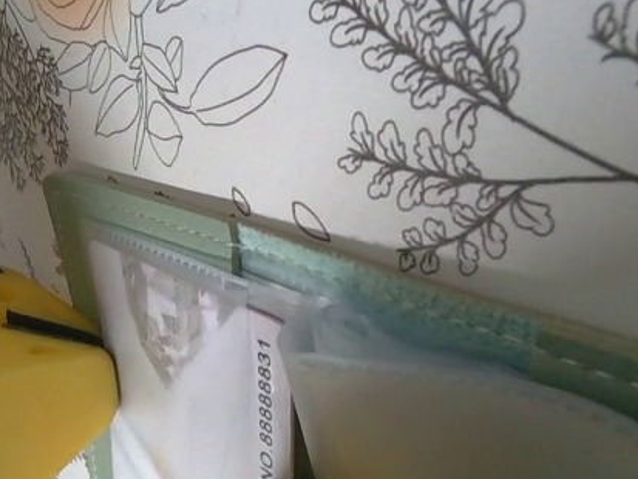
Looking through the camera, the white card seen at [181, 383] is about 10 centimeters away.
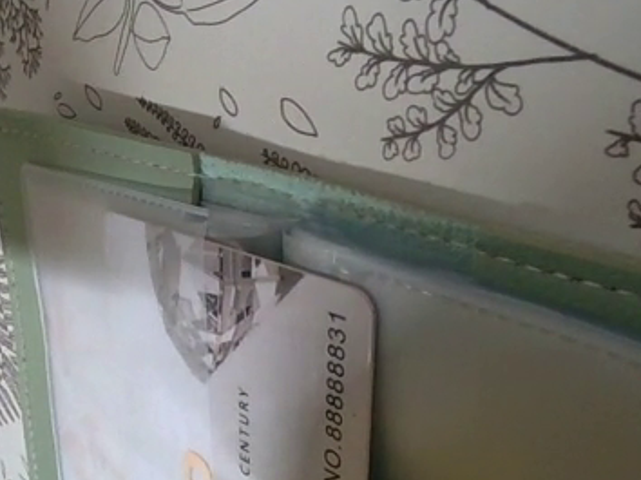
Looking through the camera, the whitish credit card seen at [241, 393] is about 10 centimeters away.
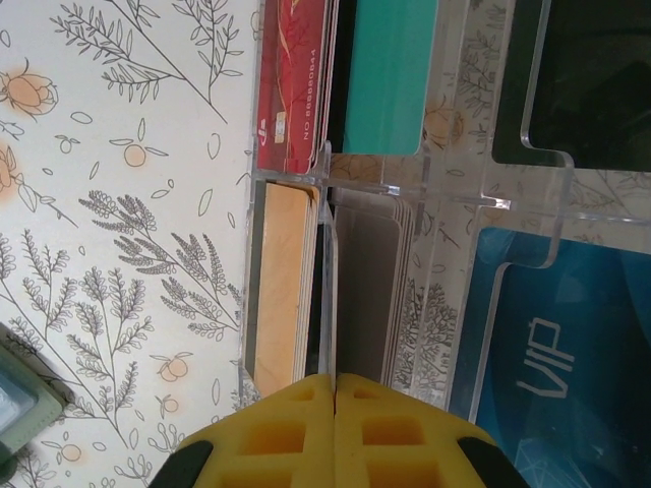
Looking through the camera, the surface at [219, 186] is about 17 centimeters away.
